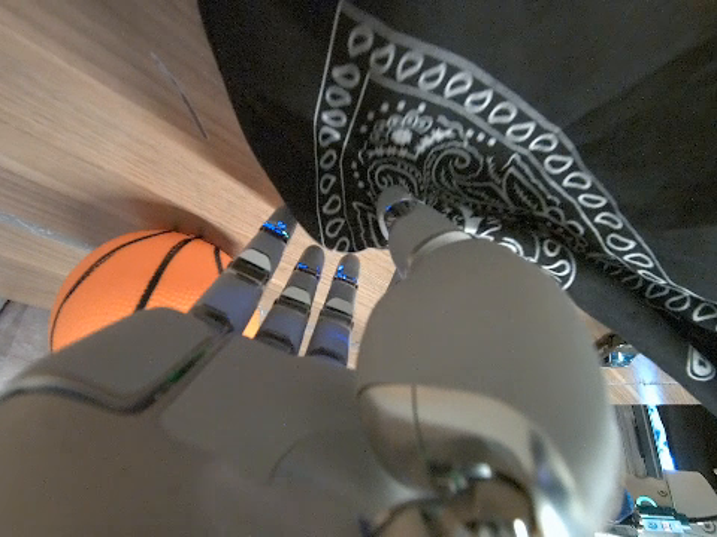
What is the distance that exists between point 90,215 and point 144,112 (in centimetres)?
12.0

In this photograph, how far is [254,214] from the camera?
0.21m

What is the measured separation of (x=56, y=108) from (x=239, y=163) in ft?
0.26

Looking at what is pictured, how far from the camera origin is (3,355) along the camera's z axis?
1.371ft

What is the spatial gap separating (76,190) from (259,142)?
150mm

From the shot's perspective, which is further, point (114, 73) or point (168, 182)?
point (168, 182)

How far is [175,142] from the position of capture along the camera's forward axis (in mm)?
167

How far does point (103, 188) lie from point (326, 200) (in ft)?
0.49

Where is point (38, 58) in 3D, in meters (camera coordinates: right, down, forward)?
(-0.127, -0.077, 0.137)

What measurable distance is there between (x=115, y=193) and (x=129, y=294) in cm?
6.6

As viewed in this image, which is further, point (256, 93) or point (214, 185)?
point (214, 185)

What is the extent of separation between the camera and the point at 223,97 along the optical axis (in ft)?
0.47

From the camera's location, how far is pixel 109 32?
0.12 meters

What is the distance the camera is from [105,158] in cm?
18.2

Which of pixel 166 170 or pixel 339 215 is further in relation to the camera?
pixel 166 170

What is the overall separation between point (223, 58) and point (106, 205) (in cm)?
15.5

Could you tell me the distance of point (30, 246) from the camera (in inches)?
11.13

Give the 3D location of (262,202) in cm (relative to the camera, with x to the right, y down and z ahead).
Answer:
(-5.7, -3.6, 20.1)

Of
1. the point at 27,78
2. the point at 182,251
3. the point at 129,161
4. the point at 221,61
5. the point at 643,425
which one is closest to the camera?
the point at 221,61

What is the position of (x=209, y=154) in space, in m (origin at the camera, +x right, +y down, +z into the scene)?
(-0.075, -0.053, 0.172)

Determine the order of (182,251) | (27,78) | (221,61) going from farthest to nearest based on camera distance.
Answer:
1. (182,251)
2. (27,78)
3. (221,61)

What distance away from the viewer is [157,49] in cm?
12.9

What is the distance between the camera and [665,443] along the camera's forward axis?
1.42 m
